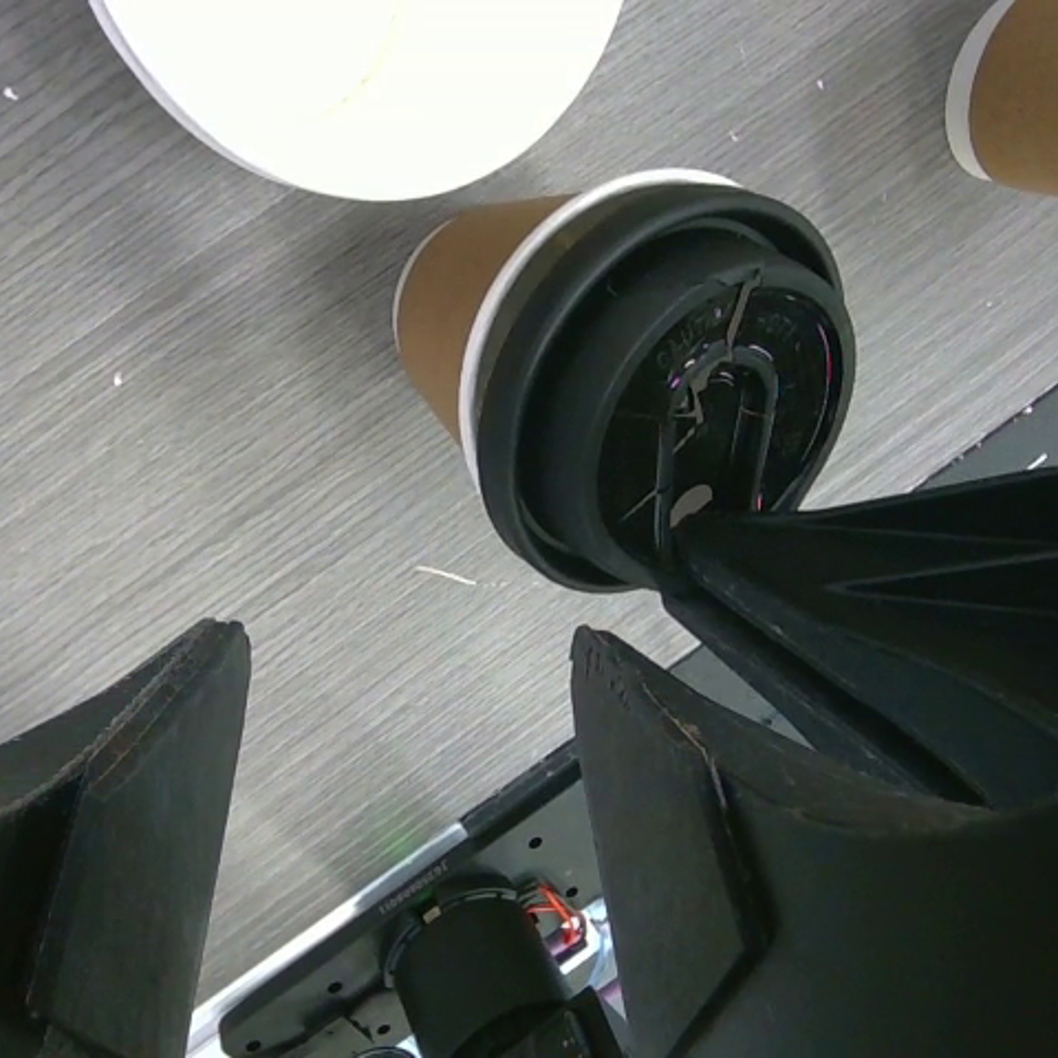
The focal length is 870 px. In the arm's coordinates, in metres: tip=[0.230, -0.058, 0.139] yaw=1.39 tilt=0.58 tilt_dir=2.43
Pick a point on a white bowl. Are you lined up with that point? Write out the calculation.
White bowl: pixel (358, 131)
Spot straight below the gripper: (276, 440)
Error right in the picture ~ 0.000 m
Error up in the picture ~ 0.080 m
Picture right, in the arm's axes = (cos(yaw), sin(yaw)) = (cos(1.39), sin(1.39)) = (0.180, 0.984)
Picture up, in the arm's axes = (-sin(yaw), cos(yaw)) = (-0.984, 0.180)
Move = error right * picture right + error up * picture up = 0.000 * (0.180, 0.984) + 0.080 * (-0.984, 0.180) = (-0.079, 0.014) m
Goal = tip + move = (0.230, -0.058) + (-0.079, 0.014) = (0.151, -0.044) m
Distance to move = sqrt((-0.079)**2 + 0.014**2) = 0.080 m
Lined up (within 0.02 m)? 0.080 >= 0.02, so no
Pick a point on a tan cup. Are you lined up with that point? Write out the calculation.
Tan cup: pixel (1037, 93)
Spot straight below the gripper: (276, 440)
Error right in the picture ~ 0.231 m
Error up in the picture ~ 0.099 m
Picture right, in the arm's axes = (cos(yaw), sin(yaw)) = (cos(1.39), sin(1.39)) = (0.180, 0.984)
Picture up, in the arm's axes = (-sin(yaw), cos(yaw)) = (-0.984, 0.180)
Move = error right * picture right + error up * picture up = 0.231 * (0.180, 0.984) + 0.099 * (-0.984, 0.180) = (-0.056, 0.245) m
Goal = tip + move = (0.230, -0.058) + (-0.056, 0.245) = (0.174, 0.187) m
Distance to move = sqrt((-0.056)**2 + 0.245**2) = 0.251 m
Lined up (within 0.02 m)? 0.251 >= 0.02, so no
